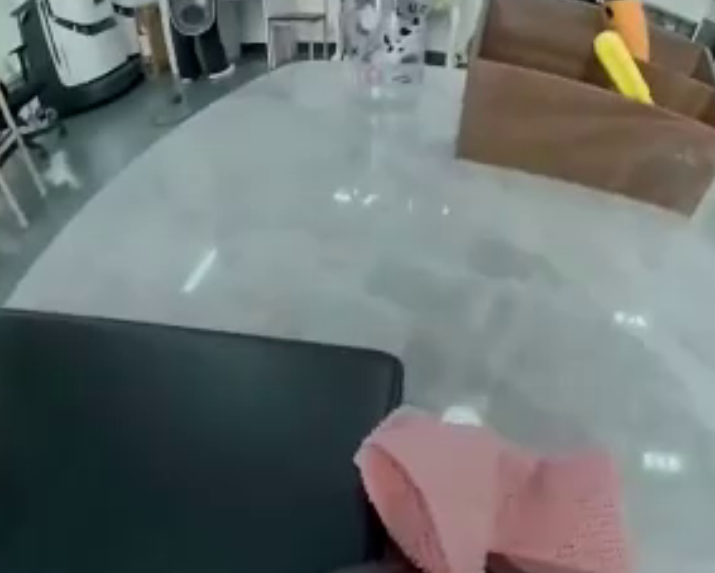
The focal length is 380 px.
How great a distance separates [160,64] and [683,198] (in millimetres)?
3985

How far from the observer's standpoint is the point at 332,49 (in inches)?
124.72

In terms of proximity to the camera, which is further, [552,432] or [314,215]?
[314,215]

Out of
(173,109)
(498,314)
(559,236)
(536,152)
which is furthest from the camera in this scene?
(173,109)

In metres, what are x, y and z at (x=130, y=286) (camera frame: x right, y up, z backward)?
(-0.121, 0.004, -0.202)

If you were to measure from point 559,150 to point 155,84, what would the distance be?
369.5cm

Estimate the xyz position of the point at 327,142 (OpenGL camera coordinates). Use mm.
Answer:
(-26, 111, -304)

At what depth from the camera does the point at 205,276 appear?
20.0cm

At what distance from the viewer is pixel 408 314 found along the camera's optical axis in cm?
17.2

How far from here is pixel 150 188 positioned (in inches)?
10.87

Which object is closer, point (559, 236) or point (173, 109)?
point (559, 236)

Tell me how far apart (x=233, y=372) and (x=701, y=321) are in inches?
9.21

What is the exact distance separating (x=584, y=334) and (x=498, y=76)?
6.91 inches

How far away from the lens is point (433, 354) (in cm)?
15.4

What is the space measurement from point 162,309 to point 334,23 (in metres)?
3.563

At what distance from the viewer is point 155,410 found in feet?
0.427

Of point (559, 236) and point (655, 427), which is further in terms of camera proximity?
point (559, 236)

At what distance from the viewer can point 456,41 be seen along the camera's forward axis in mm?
3003

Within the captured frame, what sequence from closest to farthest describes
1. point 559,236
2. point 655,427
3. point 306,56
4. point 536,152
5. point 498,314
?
point 655,427, point 498,314, point 559,236, point 536,152, point 306,56

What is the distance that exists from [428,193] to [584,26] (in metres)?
0.212

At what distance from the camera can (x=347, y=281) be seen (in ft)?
0.620

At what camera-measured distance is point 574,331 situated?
0.517 ft

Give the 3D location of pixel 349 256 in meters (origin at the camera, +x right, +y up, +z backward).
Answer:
(-0.004, 0.016, -0.203)
